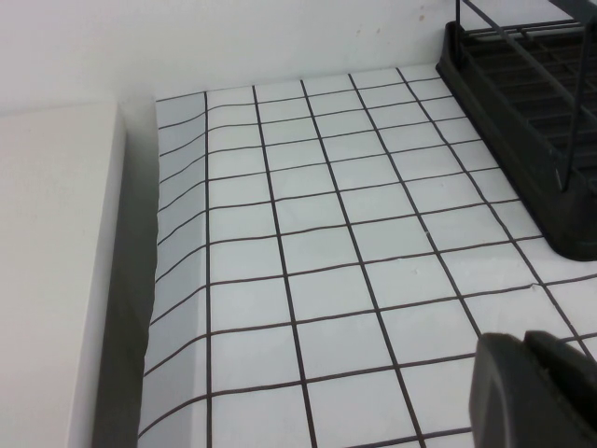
how far between the point at [160, 412] and the point at [547, 345]
Report lengths in centimeters. Tell me briefly.
About 25.1 cm apart.

Need to know if the point at [160, 412] is further from the camera than the point at [98, 146]. (yes/no)
no

In this picture, how far from the camera is the point at [390, 25] (centimeters)? Tell me briefly.
Approximately 58.3 cm.

How far from the point at [513, 406] is the point at [312, 421] (centimeters)? Tell me briefly.
Looks like 22.6 cm.

What distance separates the point at [547, 345] from the camera (centimeters)? Tell me briefly.
10.5 cm.

